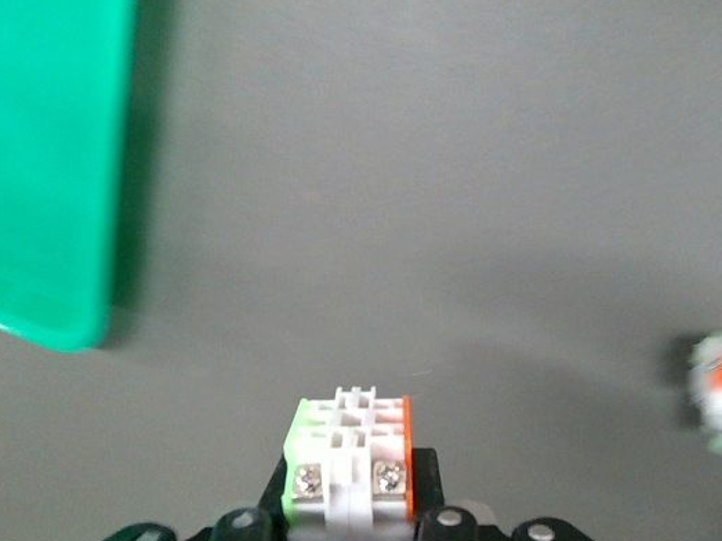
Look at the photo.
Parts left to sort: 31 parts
Estimate the camera's range to the spot near (x=349, y=453). Answer in inches.

4.8in

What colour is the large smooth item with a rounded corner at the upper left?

It is bright green.

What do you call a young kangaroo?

A joey

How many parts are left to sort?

There are 31 parts left to sort.

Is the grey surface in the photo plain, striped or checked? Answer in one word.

Plain

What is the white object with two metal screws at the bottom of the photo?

It looks like a small electrical contact block with screw terminals, held in the gripper.

What depth does the camera see the surface at (x=471, y=55) at? Answer in inches.

11.3in

